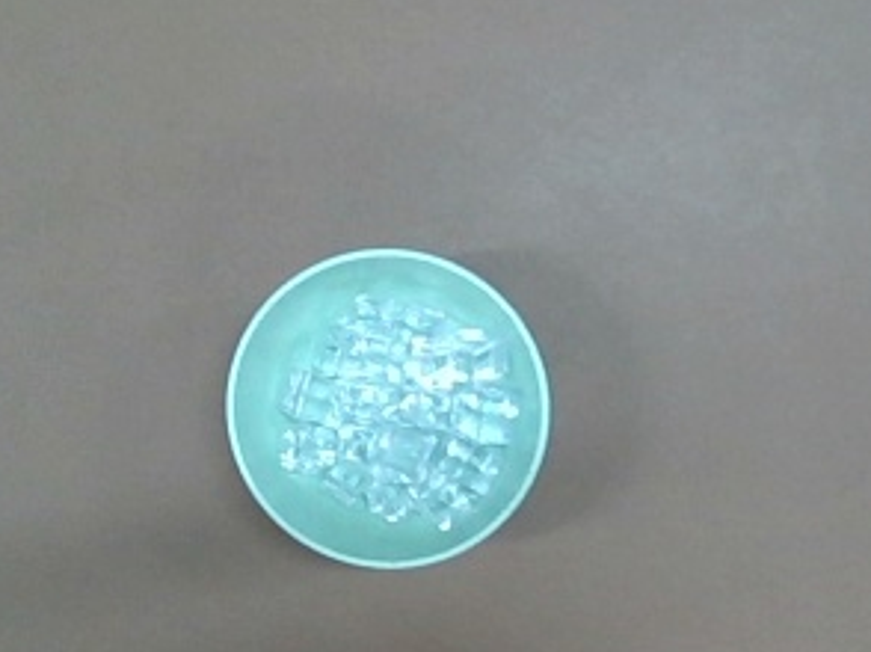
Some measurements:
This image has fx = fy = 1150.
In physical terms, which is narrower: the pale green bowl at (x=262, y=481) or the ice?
the ice
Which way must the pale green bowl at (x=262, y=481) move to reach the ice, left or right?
right
